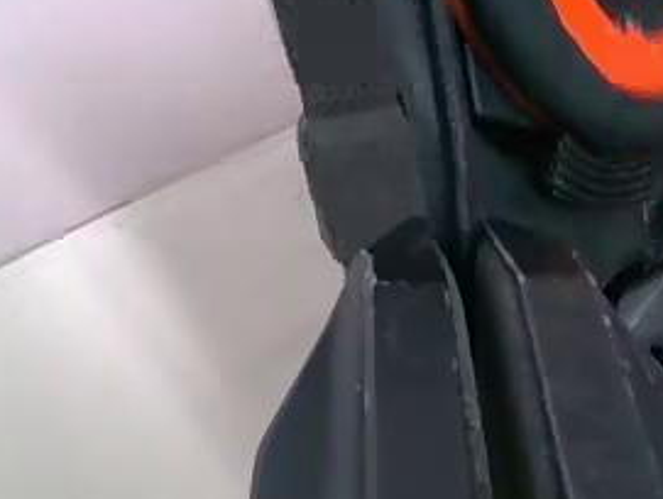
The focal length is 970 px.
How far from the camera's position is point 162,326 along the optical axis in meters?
0.188

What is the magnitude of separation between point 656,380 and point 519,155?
1.56 inches

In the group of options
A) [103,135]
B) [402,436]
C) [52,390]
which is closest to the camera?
[402,436]

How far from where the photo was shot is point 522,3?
0.312 ft

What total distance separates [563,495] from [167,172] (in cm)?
17.1

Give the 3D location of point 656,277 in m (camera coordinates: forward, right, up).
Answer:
(0.119, 0.041, -0.004)

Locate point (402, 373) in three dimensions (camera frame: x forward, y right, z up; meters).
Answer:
(0.068, 0.005, -0.009)

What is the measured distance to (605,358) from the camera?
2.77 inches

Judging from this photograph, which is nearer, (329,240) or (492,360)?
(492,360)

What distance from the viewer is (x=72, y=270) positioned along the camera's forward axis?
19.6 centimetres

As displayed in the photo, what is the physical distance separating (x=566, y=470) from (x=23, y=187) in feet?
0.566

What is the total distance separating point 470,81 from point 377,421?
43 millimetres

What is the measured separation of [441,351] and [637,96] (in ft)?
0.170

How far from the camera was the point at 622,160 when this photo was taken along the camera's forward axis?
4.36 inches

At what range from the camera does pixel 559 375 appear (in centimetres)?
6.8

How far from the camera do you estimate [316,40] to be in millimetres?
96

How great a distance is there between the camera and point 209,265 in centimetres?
20.1

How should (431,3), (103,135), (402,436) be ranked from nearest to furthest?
1. (402,436)
2. (431,3)
3. (103,135)

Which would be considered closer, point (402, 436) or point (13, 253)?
point (402, 436)

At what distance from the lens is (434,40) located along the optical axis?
0.090 m

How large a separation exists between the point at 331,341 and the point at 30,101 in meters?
0.177

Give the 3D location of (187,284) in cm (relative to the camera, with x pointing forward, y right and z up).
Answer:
(19.7, -2.9, -0.7)

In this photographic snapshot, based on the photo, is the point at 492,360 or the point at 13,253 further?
the point at 13,253
